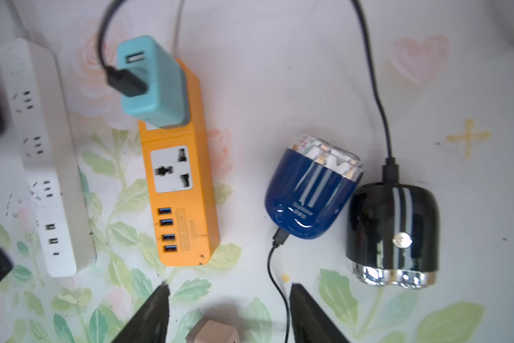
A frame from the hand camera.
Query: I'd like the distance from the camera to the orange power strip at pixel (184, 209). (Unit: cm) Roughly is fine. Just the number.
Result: 17
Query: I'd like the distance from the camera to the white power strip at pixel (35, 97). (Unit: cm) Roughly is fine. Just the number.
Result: 20
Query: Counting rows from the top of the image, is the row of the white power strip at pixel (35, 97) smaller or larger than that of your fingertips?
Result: smaller
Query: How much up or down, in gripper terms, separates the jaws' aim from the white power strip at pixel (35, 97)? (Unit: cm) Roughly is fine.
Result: 7 up
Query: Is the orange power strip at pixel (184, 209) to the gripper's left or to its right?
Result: left
